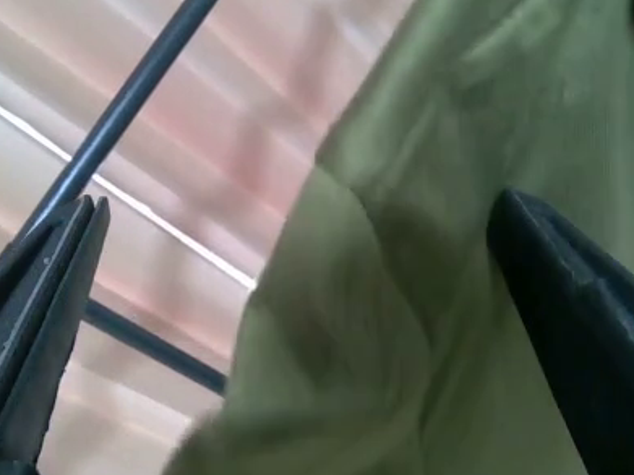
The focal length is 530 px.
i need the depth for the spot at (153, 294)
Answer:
roughly 28.3 inches
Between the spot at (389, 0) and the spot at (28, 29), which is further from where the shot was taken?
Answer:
the spot at (389, 0)
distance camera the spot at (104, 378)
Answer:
roughly 26.5 inches
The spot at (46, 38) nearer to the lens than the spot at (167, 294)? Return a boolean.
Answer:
true
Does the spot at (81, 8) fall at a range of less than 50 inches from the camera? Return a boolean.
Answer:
true
